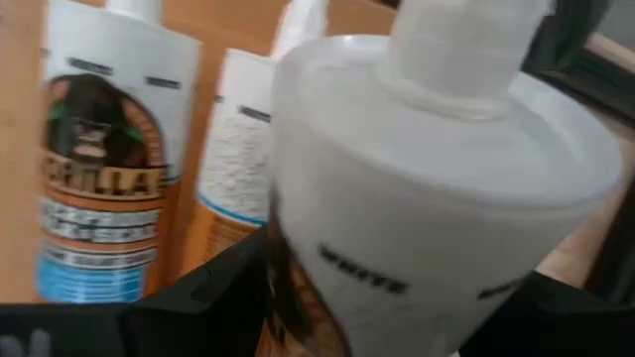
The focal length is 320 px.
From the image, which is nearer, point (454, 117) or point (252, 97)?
point (454, 117)

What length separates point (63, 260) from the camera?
0.376 feet

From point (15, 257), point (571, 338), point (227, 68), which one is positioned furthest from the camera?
point (15, 257)

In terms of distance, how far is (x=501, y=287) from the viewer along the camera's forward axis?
0.204ft

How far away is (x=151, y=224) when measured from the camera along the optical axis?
12.3cm

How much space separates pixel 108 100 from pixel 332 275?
0.09 meters

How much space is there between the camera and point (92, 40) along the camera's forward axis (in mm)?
98

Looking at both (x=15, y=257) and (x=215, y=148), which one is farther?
(x=15, y=257)

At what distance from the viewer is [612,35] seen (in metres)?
0.19

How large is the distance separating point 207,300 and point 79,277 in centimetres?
8.9

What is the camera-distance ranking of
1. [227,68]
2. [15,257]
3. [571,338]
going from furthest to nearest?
[15,257] → [227,68] → [571,338]

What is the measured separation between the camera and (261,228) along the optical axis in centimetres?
10.2

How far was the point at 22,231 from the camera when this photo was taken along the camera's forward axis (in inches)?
6.98

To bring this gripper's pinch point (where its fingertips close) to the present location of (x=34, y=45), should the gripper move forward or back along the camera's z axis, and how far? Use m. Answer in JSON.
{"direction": "forward", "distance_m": 0.062}

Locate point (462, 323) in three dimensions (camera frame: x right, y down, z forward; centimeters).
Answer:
(3.1, 3.0, 6.8)

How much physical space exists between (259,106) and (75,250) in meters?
0.08

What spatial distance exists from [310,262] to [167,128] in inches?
3.15

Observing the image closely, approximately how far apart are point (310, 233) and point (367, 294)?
0.02m

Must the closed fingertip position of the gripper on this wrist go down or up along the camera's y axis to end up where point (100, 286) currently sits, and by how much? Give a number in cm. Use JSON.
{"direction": "down", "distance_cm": 2.1}

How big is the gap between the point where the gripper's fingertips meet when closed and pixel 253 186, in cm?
3.7

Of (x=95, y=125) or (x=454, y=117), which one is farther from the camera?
(x=95, y=125)

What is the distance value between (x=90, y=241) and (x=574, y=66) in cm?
26.4

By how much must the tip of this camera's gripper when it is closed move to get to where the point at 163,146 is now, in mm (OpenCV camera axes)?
(-67, -31, 7)

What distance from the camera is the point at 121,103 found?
104 millimetres

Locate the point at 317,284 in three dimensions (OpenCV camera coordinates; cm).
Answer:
(0.0, 2.2, 6.7)

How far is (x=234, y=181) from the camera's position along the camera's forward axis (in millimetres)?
110

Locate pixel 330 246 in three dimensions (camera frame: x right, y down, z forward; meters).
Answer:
(0.002, 0.013, 0.061)
